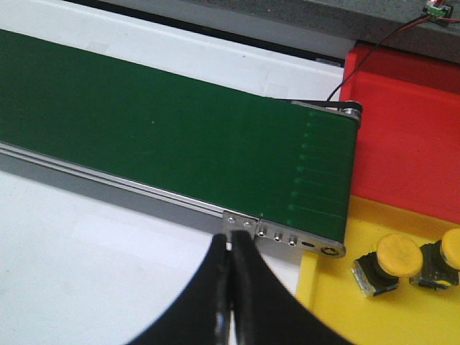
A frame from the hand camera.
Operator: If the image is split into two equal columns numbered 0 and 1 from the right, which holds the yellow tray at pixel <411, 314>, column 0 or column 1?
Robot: column 0
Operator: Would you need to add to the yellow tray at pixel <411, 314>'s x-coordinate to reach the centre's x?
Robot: no
